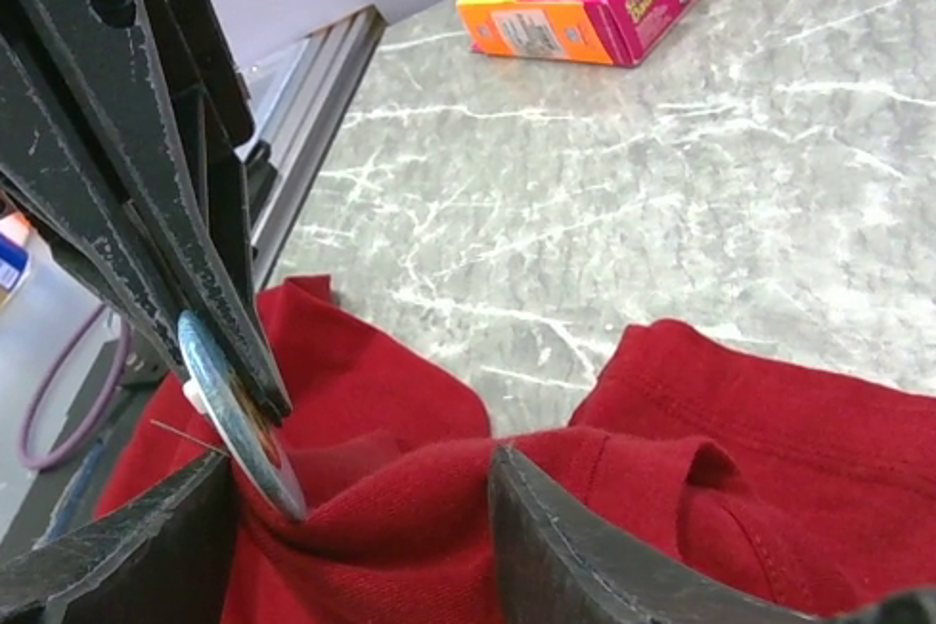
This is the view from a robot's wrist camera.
Which direction and how far sideways to align the fingertips with the label seen at (529, 33)? 8.5 centimetres to the right, roughly.
Along the tool's pointing axis, how far past the tip is the label seen at (529, 33)? 35.3 centimetres along the approach axis.
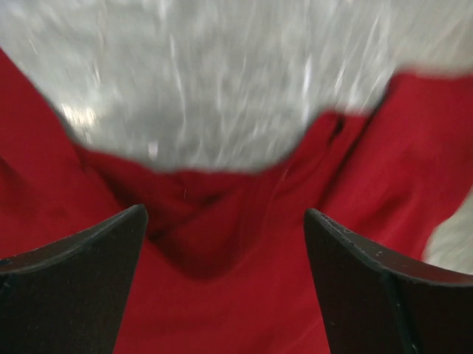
Along the tool's pointing axis, how far past the tip is the clothing seen at (224, 285)? 1.8 centimetres along the approach axis.
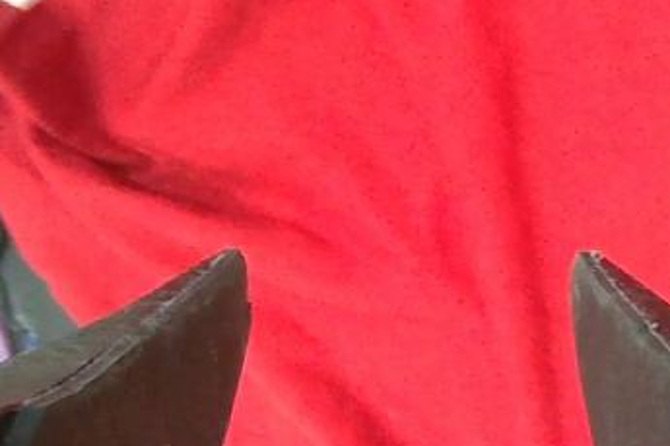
Along the tool's pointing axis, how far past the tip is the clothing seen at (434, 6)? 14.2 centimetres along the approach axis.
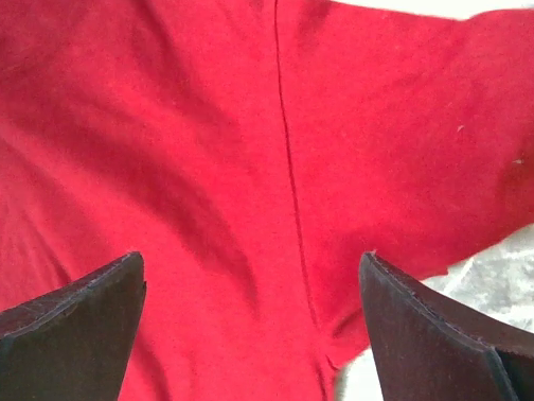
Along the tool's pointing axis, how far past the tip is the clothing seen at (249, 137)? 12.3 centimetres along the approach axis.
